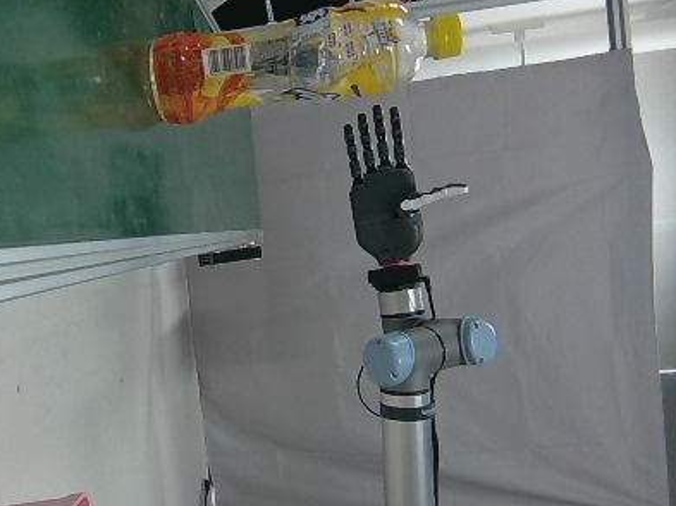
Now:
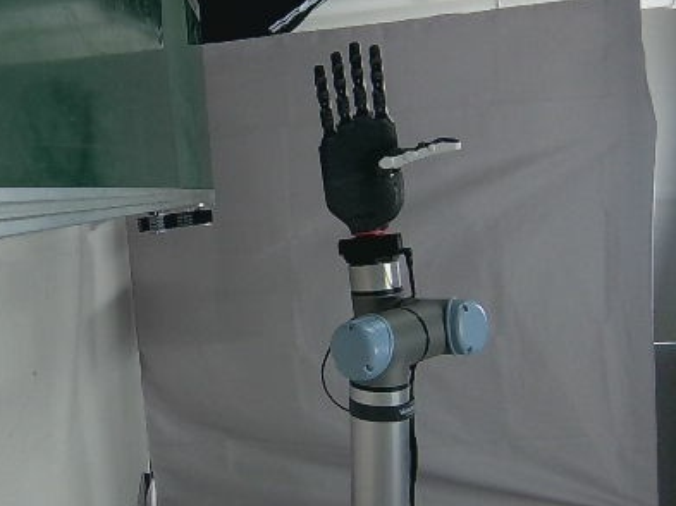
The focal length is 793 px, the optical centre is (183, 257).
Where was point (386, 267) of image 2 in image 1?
[409, 293]
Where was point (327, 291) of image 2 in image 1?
[361, 315]
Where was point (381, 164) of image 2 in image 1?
[402, 206]
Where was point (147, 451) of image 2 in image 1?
[205, 460]
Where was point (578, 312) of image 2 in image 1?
[589, 332]
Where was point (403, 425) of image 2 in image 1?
[425, 424]
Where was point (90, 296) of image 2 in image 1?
[159, 321]
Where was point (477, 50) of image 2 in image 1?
[489, 104]
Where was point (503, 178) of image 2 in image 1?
[516, 214]
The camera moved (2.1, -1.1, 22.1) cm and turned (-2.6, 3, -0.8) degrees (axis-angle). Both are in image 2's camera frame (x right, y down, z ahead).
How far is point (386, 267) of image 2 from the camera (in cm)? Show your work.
In image 1: (409, 293)
Lens distortion: small
Without the rotation = (409, 293) rotated by (2.6, -3, 0.8) degrees = (364, 260)
Disparity in x = 364 - 386 = -22 px
Pixels from centre = 364 - 183 = 181 px
Depth = (focal length × move right - pixels from centre × move ahead) / disparity = (793 × 2.1 - 181 × 22.1) / (-22) = (1665.3 - 4000.1) / (-22) = -2334.8 / (-22) = 106.1 cm
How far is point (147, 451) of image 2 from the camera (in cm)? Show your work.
In image 1: (205, 460)
Lens distortion: small
Without the rotation = (205, 460) rotated by (2.6, -3, 0.8) degrees = (161, 422)
Disparity in y = 422 - 451 = -29 px
Pixels from centre = 422 - 257 = 165 px
Depth = (focal length × move down - pixels from centre × move ahead) / disparity = (793 × (-1.1) - 165 × 22.1) / (-29) = (-872.3 - 3646.5) / (-29) = -4518.8 / (-29) = 155.8 cm
